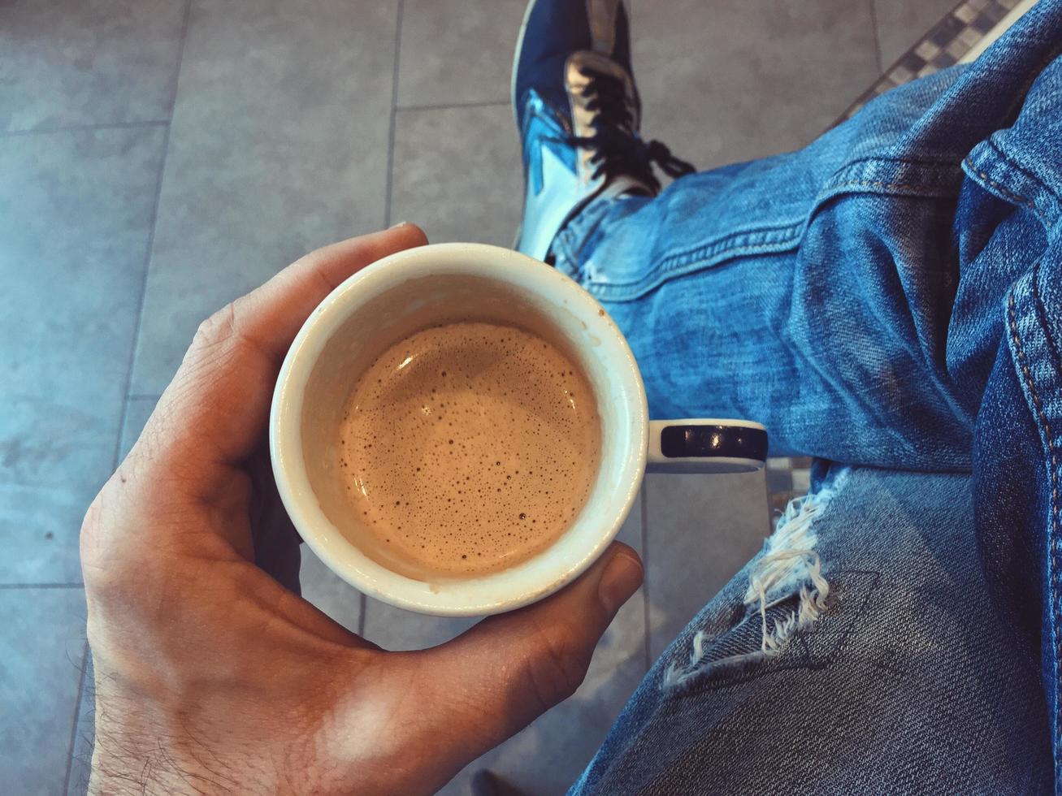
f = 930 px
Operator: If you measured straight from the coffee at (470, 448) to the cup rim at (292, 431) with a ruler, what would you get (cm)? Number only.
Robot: 5
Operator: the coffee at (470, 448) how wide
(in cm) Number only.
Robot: 6
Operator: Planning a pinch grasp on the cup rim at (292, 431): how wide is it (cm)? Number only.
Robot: 8
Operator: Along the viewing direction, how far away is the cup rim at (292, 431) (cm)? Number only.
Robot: 20
